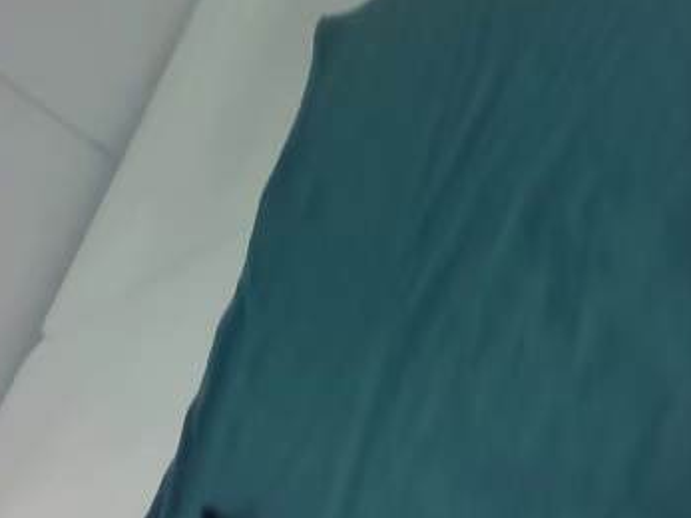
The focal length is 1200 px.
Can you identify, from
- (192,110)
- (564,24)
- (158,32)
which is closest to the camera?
(564,24)

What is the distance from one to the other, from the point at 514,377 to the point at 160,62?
886 millimetres

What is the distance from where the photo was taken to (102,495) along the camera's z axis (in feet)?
2.416

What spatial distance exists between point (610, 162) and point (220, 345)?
0.292 metres

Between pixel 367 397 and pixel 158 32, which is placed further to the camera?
pixel 158 32

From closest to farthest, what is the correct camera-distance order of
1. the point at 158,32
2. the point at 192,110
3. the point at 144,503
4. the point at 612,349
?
the point at 612,349, the point at 144,503, the point at 192,110, the point at 158,32

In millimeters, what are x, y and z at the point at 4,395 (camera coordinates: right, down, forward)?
(-305, 122, 1076)

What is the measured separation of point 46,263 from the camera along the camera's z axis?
1.133m

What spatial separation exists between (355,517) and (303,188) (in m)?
0.294

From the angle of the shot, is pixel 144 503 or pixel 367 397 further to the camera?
pixel 144 503

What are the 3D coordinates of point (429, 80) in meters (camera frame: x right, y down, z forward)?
(0.047, -0.101, 0.680)

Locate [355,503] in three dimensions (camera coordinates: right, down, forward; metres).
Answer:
(0.004, 0.099, 0.496)

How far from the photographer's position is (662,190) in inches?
17.66

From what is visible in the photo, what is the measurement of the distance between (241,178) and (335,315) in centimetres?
27.3

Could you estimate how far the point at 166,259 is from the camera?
89.8 cm

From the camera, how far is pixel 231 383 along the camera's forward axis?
2.158 ft

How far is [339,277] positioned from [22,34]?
2.204 ft

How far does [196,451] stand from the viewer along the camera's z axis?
64.3cm

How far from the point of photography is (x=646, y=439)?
0.382m

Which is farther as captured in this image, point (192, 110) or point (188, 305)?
point (192, 110)

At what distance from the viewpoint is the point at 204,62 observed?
1.143 m

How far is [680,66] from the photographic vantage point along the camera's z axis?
486mm

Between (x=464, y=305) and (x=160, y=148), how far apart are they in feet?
2.080
